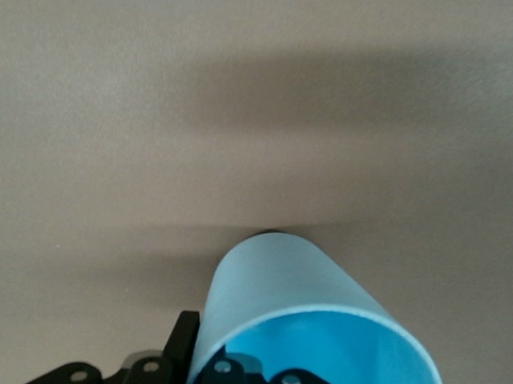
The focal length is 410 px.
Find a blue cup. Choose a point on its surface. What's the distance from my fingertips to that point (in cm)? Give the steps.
Where the fingertips would meet: at (199, 347), depth ≈ 16.4 cm
Blue cup: at (282, 306), depth ≈ 11.4 cm
Forward = object depth − fingertip depth = 11.4 − 16.4 = -5.0 cm
Right of the fingertips ≈ 2.6 cm
Down from the fingertips ≈ -3.0 cm
Straight-line distance = √(forward² + right² + down²) = √((-5.0)² + 2.6² + (-3.0)²) = 6.4 cm
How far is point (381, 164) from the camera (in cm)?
18.0
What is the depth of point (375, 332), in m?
0.16
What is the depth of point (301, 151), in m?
0.18
